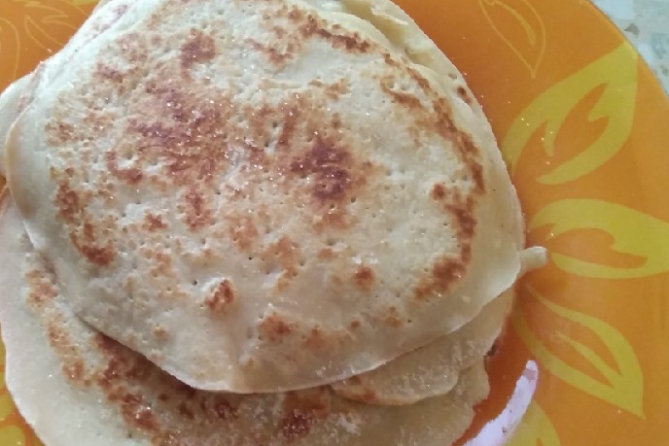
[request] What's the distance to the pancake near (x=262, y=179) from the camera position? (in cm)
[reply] About 33.4 cm.
